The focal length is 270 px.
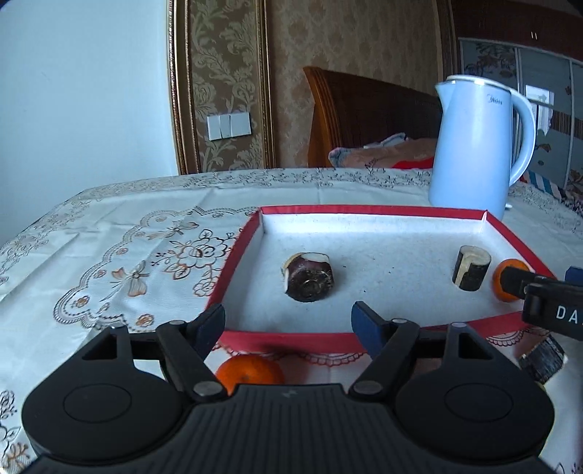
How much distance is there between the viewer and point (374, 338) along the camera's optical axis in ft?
0.351

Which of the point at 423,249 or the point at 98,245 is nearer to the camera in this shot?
the point at 423,249

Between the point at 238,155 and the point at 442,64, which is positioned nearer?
the point at 238,155

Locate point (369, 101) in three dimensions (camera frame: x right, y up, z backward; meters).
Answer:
(0.448, 0.775, -1.321)

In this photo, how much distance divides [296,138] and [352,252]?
1.049 metres

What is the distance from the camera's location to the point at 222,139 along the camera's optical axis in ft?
3.084

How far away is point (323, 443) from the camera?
43mm

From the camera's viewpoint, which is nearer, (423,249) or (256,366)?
(256,366)

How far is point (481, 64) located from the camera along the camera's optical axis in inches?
87.91

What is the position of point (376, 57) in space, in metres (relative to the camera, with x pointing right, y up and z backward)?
(0.565, 1.183, -1.389)

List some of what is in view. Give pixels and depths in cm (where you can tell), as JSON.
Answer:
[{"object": "flowered tablecloth", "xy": [127, 237], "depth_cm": 35.6}, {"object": "red-rimmed tray", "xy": [237, 255], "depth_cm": 25.3}, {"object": "dark water chestnut", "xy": [307, 277]}, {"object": "pale blue kettle", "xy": [477, 146], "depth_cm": 32.6}]

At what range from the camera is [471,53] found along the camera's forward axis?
2.262 m

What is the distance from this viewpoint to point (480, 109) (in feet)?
0.983

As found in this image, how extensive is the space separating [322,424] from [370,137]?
4.898 ft

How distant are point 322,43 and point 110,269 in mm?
1387

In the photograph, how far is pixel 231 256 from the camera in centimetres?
24.3

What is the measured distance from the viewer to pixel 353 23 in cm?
118.3

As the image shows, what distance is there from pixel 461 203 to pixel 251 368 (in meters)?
0.400
